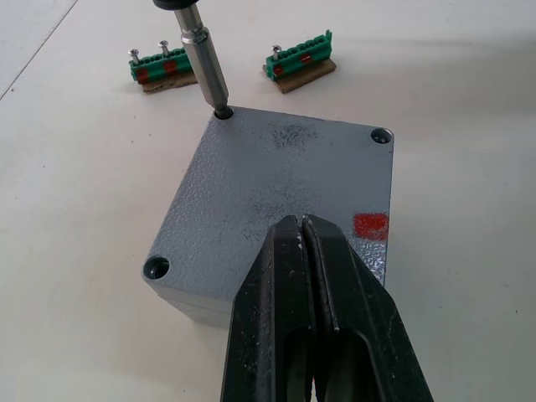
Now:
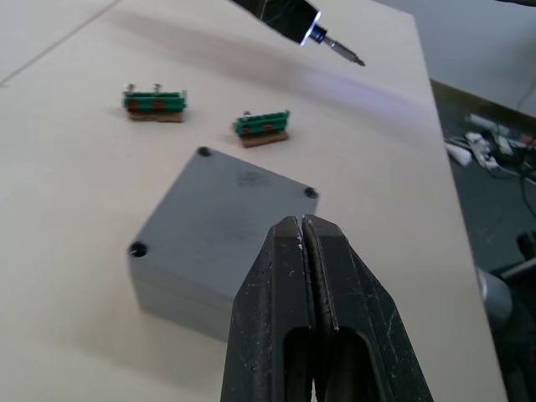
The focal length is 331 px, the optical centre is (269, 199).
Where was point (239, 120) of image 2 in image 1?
[270, 59]
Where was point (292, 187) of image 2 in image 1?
[352, 133]
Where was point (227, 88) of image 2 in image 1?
[249, 24]
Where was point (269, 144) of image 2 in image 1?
[312, 81]
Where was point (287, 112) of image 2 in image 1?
[329, 34]
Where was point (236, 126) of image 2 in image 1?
[267, 68]
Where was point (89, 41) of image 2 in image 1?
[86, 14]
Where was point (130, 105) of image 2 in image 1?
[139, 75]
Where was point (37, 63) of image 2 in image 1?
[38, 55]
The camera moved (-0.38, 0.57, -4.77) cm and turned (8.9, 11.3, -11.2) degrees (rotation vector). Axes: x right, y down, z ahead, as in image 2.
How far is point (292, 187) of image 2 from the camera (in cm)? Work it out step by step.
In image 1: (352, 133)
Lens distortion: small
Without the rotation = (352, 133) rotated by (-8.9, -11.3, 11.2) degrees = (290, 197)
Shift in y = 197 - 187 = 10 px
Pixels from centre = 197 - 199 = -2 px
Depth = (focal length × move down - pixels from centre × move ahead) / shift = (331 × 0.57 - (-2) × (-4.77)) / 10 = (188.67 - 9.54) / 10 = 179.13 / 10 = 17.9 cm
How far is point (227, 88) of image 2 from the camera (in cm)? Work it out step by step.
In image 1: (249, 24)
Lens distortion: small
Without the rotation = (249, 24) rotated by (-8.9, -11.3, 11.2) degrees = (214, 76)
Shift in x = 214 - 227 = -13 px
Pixels from centre = 214 - 269 = -55 px
Depth = (focal length × move right - pixels from centre × move ahead) / shift = (331 × (-0.38) - (-55) × (-4.77)) / (-13) = (-125.78 - 262.35) / (-13) = -388.13 / (-13) = 29.9 cm
